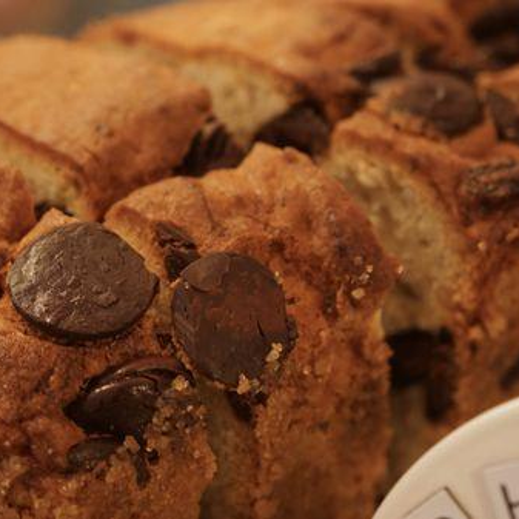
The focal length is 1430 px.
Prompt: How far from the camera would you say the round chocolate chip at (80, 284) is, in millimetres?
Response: About 168 millimetres

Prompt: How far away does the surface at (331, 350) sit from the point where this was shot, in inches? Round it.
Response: About 7 inches

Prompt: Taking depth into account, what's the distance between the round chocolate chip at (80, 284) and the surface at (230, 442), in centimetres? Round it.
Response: About 3 centimetres

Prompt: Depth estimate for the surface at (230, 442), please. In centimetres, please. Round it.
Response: About 18 centimetres

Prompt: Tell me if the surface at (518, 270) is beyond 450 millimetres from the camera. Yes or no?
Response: No

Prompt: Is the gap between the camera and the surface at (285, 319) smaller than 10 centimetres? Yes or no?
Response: No

